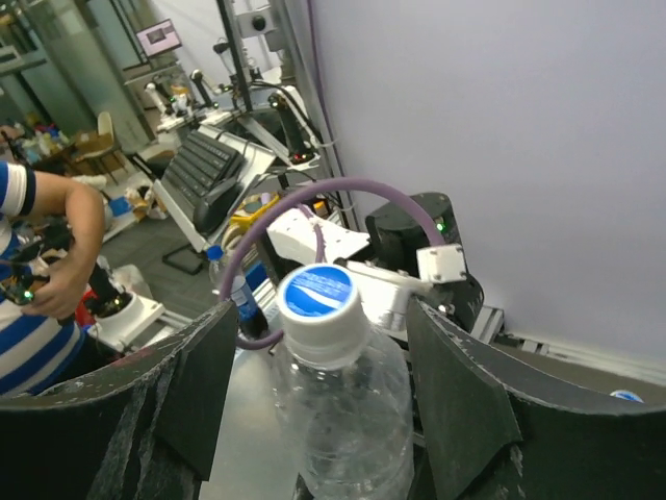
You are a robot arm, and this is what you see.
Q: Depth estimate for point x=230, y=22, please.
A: 544 mm
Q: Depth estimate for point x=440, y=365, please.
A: 107 mm
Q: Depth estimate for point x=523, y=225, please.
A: 644 mm
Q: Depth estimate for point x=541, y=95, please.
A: 517 mm
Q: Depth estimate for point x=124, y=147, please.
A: 4559 mm
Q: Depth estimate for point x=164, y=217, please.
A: 3728 mm
